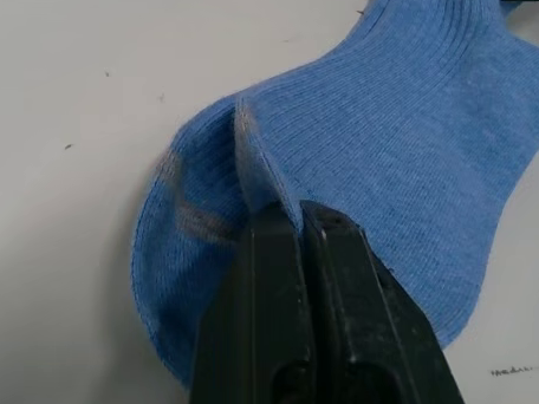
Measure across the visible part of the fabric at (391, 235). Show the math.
Physical size ~ 8.7 cm
Endpoints: (276, 76), (460, 330)
Size in pixels = sqrt((460 - 276)**2 + (330 - 76)**2) = 314 px
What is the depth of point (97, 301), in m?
0.099
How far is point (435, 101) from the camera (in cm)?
16.3
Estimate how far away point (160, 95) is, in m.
0.136
